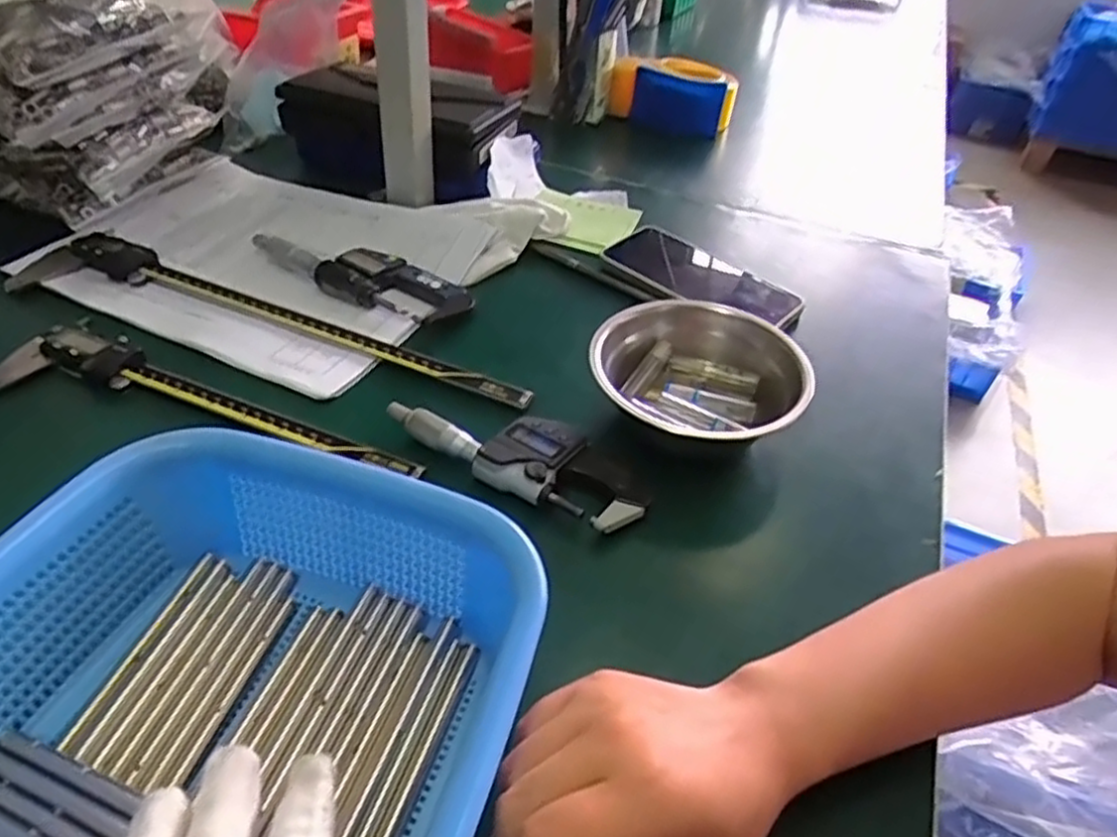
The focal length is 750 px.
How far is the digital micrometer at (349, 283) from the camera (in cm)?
54.4
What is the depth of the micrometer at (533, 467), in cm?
41.7
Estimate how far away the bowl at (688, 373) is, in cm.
46.1
